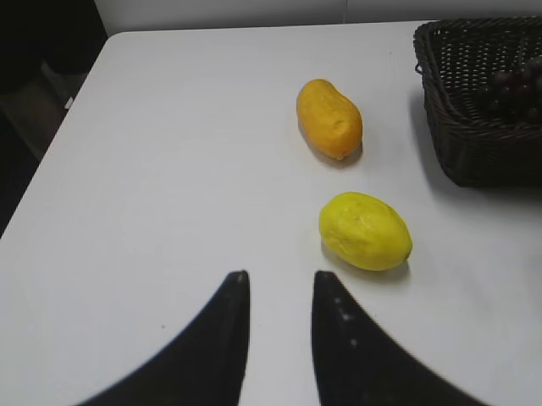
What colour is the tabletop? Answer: The tabletop is white.
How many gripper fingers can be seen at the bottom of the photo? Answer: Two fingers.
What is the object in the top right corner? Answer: It is a dark woven basket with something dark inside.
Estimate the true distance between the point at column 276, row 98 and the basket at pixel column 474, row 145. I need it in cm. Just the number. Answer: 24.6
Next, the distance between the point at column 191, row 72 and the point at column 288, row 323. I need it in cm. Just the number. Answer: 37.3
